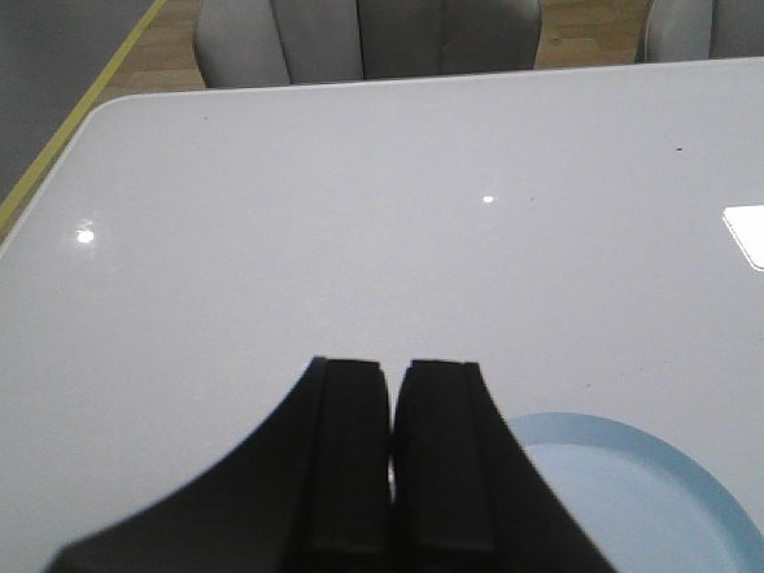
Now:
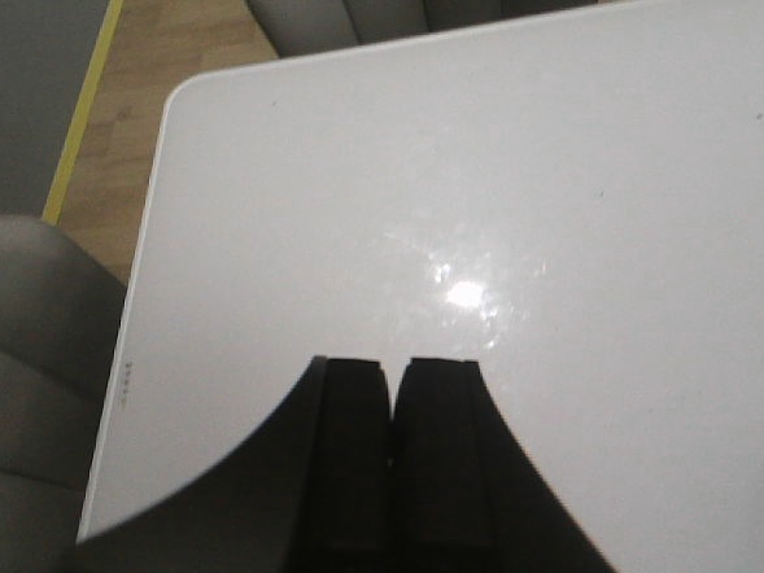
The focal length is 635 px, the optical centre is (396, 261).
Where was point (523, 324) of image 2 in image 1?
[444, 304]
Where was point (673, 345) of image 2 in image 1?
[604, 326]
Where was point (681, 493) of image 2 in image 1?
[622, 465]
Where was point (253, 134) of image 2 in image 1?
[176, 143]
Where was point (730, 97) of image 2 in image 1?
[645, 143]
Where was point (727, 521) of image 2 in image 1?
[677, 496]
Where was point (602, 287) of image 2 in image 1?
[529, 275]
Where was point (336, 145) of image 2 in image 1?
[262, 156]
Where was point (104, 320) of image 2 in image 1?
out of view
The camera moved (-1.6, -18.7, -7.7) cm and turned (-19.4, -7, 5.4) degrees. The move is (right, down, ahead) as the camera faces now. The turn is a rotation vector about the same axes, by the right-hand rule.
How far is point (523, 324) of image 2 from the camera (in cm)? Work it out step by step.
Match in image 1: (444, 304)
Lens distortion: small
Corrected for the turn = (444, 304) rotated by (19.4, 7, -5.4) degrees = (521, 74)
Parallax in y = 74 - 324 = -250 px
Pixels from centre = 74 - 261 = -187 px
Depth = (focal length · move down - pixels from centre · move ahead) / parallax = (635 · (-18.7) - (-187) · (-7.7)) / (-250) = (-11874.5 - 1439.9) / (-250) = -13314.4 / (-250) = 53.3 cm
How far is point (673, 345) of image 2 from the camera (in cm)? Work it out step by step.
Match in image 1: (604, 326)
Lens distortion: small
Corrected for the turn = (604, 326) rotated by (19.4, 7, -5.4) degrees = (697, 80)
Parallax in y = 80 - 345 = -265 px
Pixels from centre = 80 - 261 = -181 px
Depth = (focal length · move down - pixels from centre · move ahead) / parallax = (635 · (-18.7) - (-181) · (-7.7)) / (-265) = (-11874.5 - 1393.7) / (-265) = -13268.2 / (-265) = 50.1 cm
